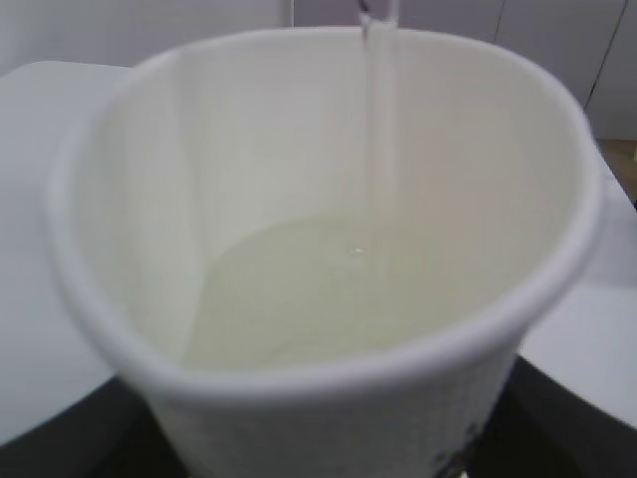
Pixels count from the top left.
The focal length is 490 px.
<question>Please compute the straight-line distance between the spot at (52,326) and the spot at (626,103).
(A) 146.4 cm
(B) 76.9 cm</question>
<answer>A</answer>
<question>How far into the scene is the spot at (35,379), counting from the camera?
(A) 36.4 cm
(B) 60.1 cm
(C) 99.3 cm
(D) 22.1 cm</question>
<answer>D</answer>
<question>What is the depth value of the spot at (626,103)?
(A) 14.8 cm
(B) 130.2 cm
(C) 30.6 cm
(D) 63.1 cm</question>
<answer>B</answer>
<question>how far apart the spot at (35,379) and the spot at (342,166)
(A) 18.1 cm
(B) 32.5 cm</question>
<answer>A</answer>
<question>If you measured straight from the spot at (123,403) to the spot at (100,438) with a ruler, what would you get, in centimeters?</question>
<answer>0.6 cm</answer>
<question>What is the range offset of the spot at (52,326) behind the spot at (123,403)?
(A) 11.7 cm
(B) 26.9 cm
(C) 17.8 cm</question>
<answer>C</answer>
<question>Estimate how far from the lens the spot at (588,73) is.
(A) 220.7 cm
(B) 126.9 cm
(C) 73.0 cm</question>
<answer>B</answer>
